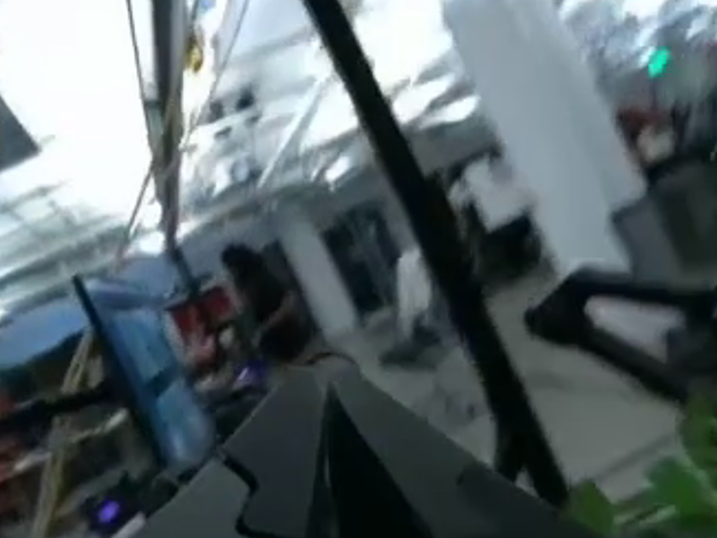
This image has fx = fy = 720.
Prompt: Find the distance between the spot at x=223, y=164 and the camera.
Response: It's 4.560 meters away.

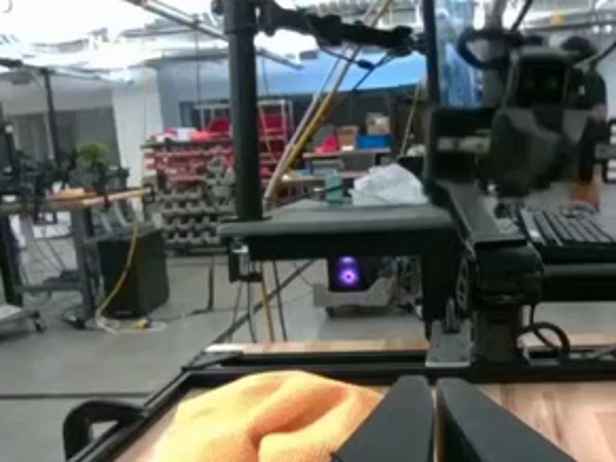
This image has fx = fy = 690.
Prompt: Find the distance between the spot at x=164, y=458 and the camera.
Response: It's 0.557 meters away.

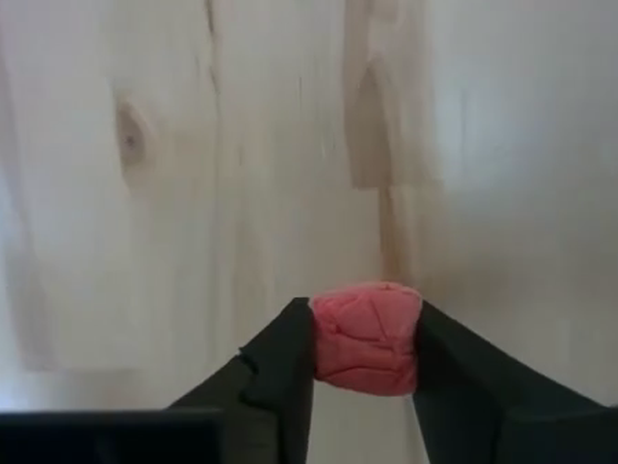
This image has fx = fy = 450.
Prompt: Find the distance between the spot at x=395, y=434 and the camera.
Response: It's 0.144 meters away.

